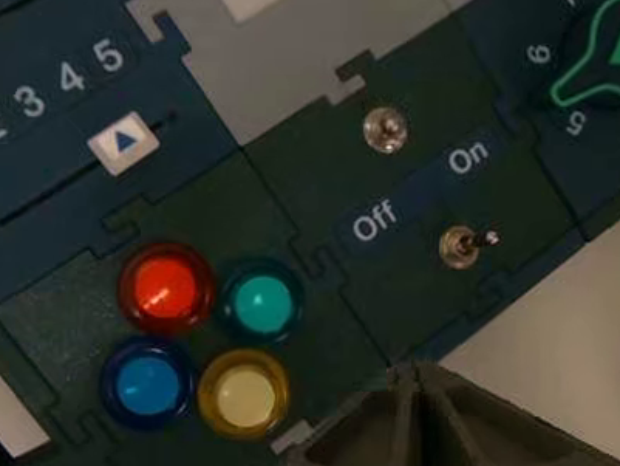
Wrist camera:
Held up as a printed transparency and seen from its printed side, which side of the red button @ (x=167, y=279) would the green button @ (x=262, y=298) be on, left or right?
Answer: Right
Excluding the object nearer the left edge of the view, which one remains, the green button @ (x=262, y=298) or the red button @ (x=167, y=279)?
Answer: The green button
